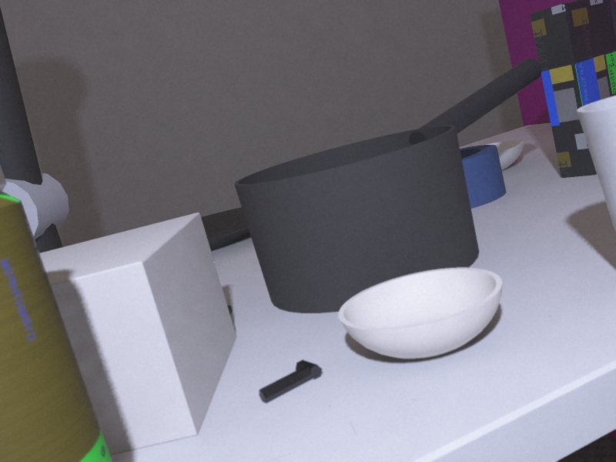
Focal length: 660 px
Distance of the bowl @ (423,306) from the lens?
about 38.3cm

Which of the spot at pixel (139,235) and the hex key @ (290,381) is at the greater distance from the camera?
the spot at pixel (139,235)

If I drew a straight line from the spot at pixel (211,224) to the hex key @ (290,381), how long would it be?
about 62.3cm

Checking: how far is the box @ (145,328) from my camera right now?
about 30.7cm

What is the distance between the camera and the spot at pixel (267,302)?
about 51.3cm

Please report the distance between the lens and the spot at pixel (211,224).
about 94.2cm

